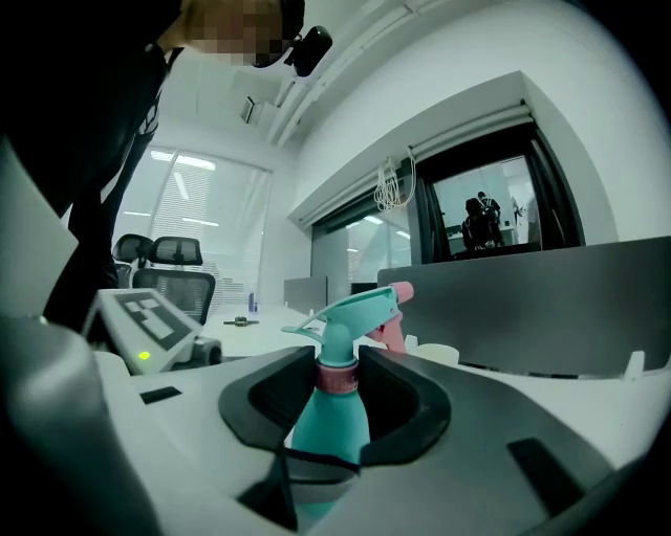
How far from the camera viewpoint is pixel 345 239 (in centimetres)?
176.5

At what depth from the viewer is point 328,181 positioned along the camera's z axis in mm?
1147

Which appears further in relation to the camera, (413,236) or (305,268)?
(305,268)

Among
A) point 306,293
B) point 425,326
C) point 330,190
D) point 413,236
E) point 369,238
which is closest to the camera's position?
point 425,326

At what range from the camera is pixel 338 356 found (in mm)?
96

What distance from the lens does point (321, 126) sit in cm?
141.9

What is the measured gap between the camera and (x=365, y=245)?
59.68 inches

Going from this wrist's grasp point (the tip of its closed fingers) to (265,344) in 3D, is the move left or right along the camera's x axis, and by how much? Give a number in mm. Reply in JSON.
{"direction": "left", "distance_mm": 224}

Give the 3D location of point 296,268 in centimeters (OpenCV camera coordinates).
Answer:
(-47.1, -3.0, 186.9)

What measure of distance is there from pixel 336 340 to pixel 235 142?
2439 mm

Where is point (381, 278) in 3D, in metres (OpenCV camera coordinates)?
(0.149, 0.026, 0.508)

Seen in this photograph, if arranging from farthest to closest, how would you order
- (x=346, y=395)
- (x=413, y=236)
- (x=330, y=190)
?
(x=330, y=190), (x=413, y=236), (x=346, y=395)

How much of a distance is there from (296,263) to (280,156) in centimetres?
143.4

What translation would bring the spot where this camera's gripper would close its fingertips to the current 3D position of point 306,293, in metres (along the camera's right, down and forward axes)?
(-0.181, 0.095, 0.912)

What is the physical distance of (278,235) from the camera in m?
1.75

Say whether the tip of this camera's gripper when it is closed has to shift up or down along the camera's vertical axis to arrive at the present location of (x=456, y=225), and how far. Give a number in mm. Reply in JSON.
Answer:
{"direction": "up", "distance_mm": 344}

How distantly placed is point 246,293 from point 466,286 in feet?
5.79

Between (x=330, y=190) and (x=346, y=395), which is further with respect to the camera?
(x=330, y=190)

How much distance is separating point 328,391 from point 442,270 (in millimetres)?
375

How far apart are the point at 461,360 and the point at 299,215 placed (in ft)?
5.98

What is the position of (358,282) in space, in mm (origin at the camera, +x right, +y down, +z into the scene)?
(223, 111, 1559)

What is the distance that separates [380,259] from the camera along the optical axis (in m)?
1.36

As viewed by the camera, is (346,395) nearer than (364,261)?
Yes

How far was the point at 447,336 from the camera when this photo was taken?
0.32m

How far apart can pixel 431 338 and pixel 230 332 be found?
0.72 meters

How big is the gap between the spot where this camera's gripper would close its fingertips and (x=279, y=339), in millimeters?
518

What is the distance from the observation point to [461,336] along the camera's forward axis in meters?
0.29
